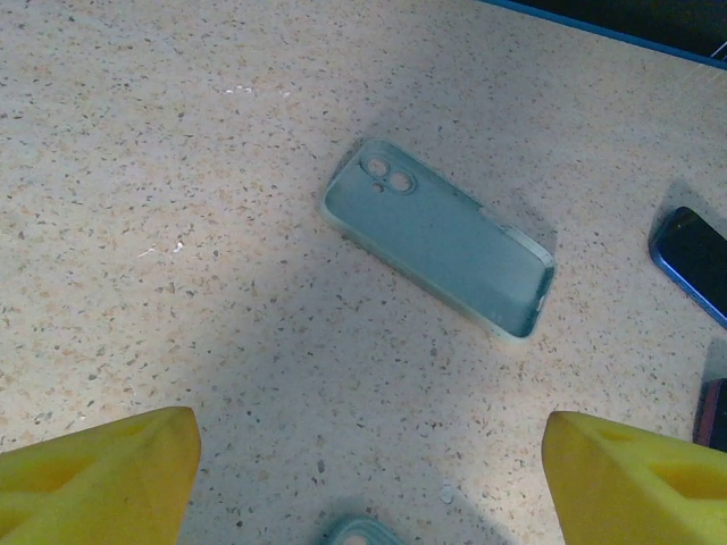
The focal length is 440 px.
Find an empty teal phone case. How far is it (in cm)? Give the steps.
Position in the image: (437, 235)
Edge pixels: (338, 169), (543, 305)
Size in pixels = √((543 - 338)² + (305 - 169)²) = 246 px
True size ≈ 15.5 cm
Depth = focal length · true size / size in pixels = 440 · 15.5 / 246 = 27.7 cm
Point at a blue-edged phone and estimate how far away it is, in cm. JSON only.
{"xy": [693, 261], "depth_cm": 32.8}
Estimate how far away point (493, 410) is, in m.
0.241
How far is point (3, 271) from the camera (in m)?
0.202
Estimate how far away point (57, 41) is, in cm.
26.6
